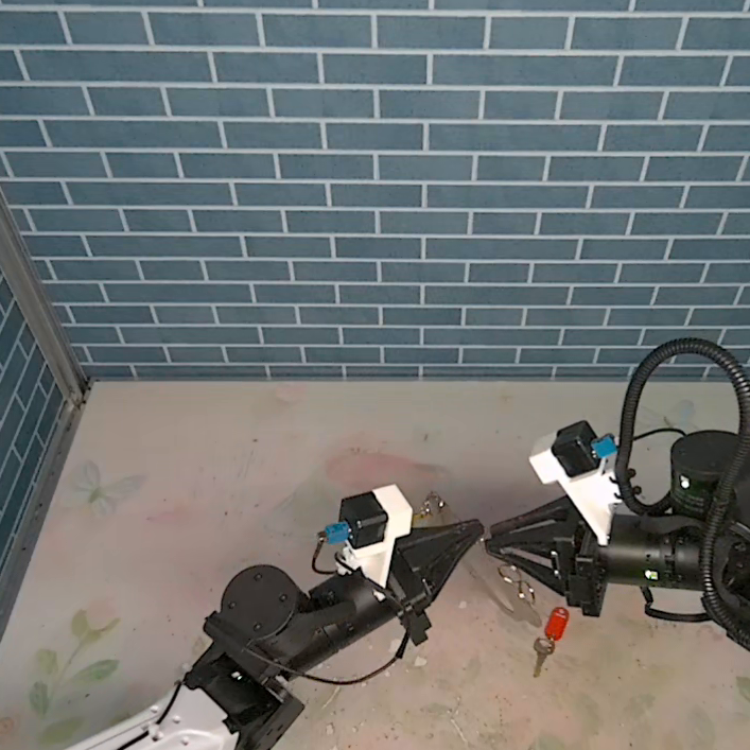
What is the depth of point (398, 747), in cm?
87.3
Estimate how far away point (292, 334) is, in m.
1.205
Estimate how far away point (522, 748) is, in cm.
87.5
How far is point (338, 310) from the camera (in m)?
1.166
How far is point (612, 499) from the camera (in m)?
0.609
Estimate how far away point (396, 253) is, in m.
1.091
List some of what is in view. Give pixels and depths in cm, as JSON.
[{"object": "key with red tag", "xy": [555, 628], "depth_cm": 96.6}]
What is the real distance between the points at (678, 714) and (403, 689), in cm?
31.9
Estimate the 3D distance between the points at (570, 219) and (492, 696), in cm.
62.3
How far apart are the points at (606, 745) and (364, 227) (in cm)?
71.6
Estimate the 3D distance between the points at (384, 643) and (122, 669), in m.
0.313
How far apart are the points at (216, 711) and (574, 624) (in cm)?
52.0
